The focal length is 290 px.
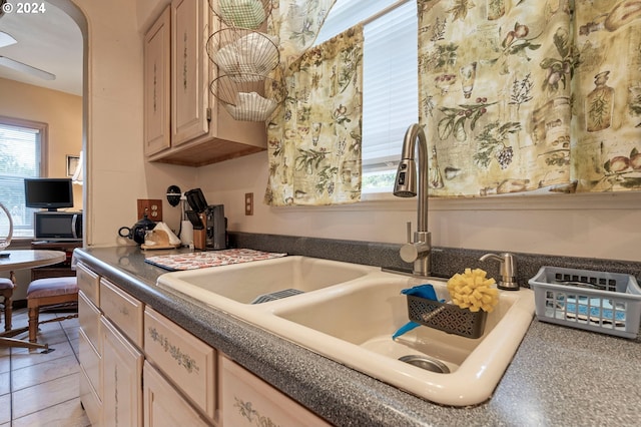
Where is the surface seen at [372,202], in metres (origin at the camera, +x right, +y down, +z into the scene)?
(0.19, -0.04, 1.04)

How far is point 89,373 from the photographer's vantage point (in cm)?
129

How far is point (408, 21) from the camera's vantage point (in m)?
1.02

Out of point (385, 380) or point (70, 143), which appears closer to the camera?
point (385, 380)

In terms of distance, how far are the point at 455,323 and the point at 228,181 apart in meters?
1.43

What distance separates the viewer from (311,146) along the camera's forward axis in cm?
117

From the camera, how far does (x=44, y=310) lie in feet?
10.1

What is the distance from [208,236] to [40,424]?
1261 mm

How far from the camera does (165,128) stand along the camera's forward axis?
61.0 inches

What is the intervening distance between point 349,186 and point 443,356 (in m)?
0.60

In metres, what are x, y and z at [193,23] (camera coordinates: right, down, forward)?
(-0.59, -0.88, 1.33)

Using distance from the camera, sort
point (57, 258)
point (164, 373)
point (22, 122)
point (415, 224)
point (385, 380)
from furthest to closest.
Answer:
point (22, 122)
point (57, 258)
point (415, 224)
point (164, 373)
point (385, 380)

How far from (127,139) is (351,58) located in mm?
1467

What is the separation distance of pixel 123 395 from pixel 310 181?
958 mm

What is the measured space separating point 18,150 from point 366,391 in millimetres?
4862

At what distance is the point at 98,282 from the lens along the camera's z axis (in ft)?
3.79

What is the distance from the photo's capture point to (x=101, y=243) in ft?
5.45

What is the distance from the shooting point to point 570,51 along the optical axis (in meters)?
0.62

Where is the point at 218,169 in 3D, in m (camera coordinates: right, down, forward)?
(-0.63, -0.27, 1.78)

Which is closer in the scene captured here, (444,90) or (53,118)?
(444,90)

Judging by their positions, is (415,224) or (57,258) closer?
(415,224)

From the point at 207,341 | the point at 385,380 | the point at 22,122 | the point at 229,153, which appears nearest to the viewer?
the point at 385,380

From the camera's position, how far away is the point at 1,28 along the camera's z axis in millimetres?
2441
